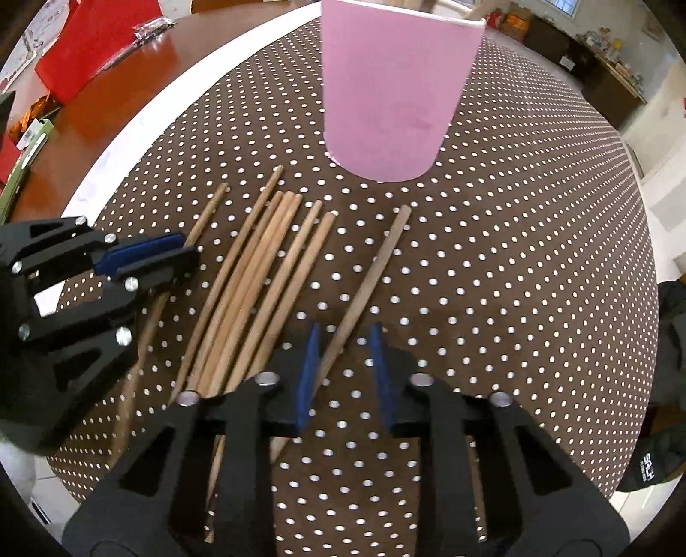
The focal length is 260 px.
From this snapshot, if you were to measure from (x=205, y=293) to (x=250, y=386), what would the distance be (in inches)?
3.76

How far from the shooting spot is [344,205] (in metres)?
0.168

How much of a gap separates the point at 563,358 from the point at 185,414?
214mm

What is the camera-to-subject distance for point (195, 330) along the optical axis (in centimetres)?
14.0

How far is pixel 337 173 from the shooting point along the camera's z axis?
17.5cm

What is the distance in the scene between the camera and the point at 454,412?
0.208 ft

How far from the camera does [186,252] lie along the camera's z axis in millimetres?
146

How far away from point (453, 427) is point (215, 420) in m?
0.067

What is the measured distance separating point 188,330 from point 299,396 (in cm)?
10.5

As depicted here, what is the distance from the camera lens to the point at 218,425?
0.063 metres

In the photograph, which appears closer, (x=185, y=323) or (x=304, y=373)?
(x=304, y=373)

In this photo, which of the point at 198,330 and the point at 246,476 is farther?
the point at 198,330

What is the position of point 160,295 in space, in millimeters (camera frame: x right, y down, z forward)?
(-118, 17, 145)

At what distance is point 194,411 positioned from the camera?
63 mm

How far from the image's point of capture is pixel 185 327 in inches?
5.62

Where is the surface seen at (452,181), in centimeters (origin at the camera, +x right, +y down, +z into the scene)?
(8.0, -6.3, 17.3)

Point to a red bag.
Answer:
[94,38]

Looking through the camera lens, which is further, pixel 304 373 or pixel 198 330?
pixel 198 330
